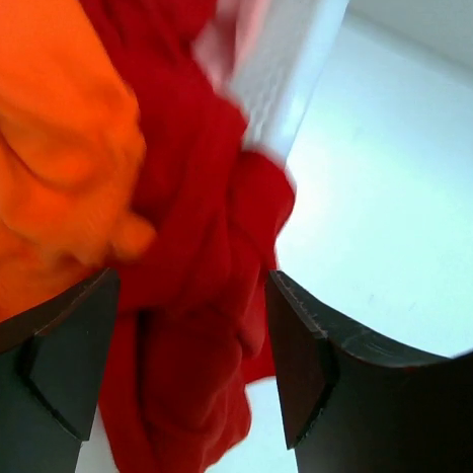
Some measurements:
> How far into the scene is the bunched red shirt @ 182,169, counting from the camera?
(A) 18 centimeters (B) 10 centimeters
A
